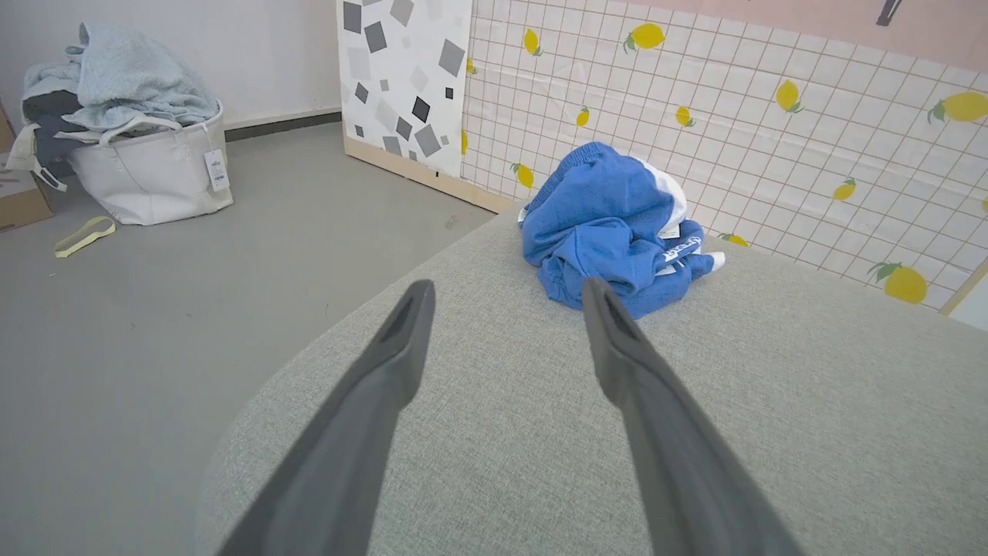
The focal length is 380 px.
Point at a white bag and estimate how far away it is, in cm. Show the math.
Pixel: (147, 165)
Endpoints: (82, 184), (226, 154)
Apparent span = √((226 - 82)² + (184 - 154)²) = 147 px
Real span ≈ 37.2 cm
Depth = focal length × real span / apparent span = 380 × 37.2 / 147 = 96.2 cm
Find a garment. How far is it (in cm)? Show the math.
Pixel: (614, 227)
Endpoints: (561, 161), (658, 309)
Apparent span = √((658 - 561)² + (309 - 161)²) = 177 px
Real span ≈ 15.2 cm
Depth = focal length × real span / apparent span = 380 × 15.2 / 177 = 32.6 cm
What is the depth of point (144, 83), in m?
0.88
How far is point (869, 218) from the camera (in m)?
0.74
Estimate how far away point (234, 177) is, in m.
1.31
